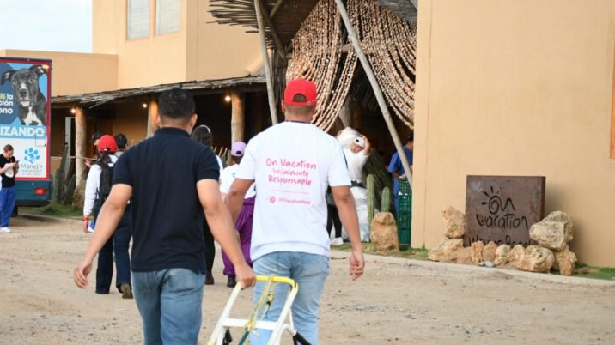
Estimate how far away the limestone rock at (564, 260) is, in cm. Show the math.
Endpoints: (568, 245), (568, 275)
Actual span ≈ 35.2 cm
Apparent span = 275 − 245 = 30 px
Focal length ≈ 1170 px
Depth = focal length × actual span ÷ apparent span = 1170 × 35.2 ÷ 30 = 1372.8 cm
